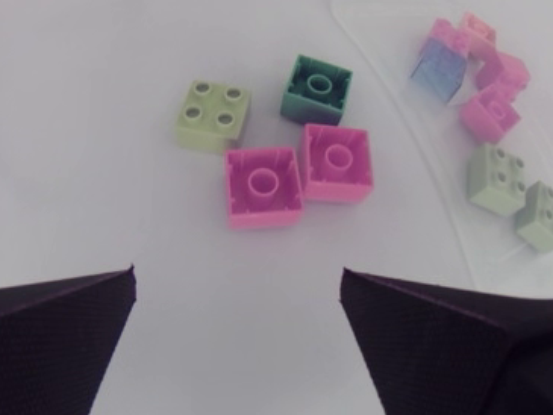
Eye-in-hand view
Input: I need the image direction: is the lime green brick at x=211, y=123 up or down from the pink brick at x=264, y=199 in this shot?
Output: up
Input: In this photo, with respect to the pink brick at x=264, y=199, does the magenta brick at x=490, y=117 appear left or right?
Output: right
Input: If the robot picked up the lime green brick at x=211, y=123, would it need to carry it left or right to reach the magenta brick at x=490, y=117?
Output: right
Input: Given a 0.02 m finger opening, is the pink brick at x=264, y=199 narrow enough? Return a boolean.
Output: False
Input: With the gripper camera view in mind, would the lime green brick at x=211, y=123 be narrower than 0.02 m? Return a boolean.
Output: False
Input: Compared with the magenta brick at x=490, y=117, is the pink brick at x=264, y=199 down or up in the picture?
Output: down
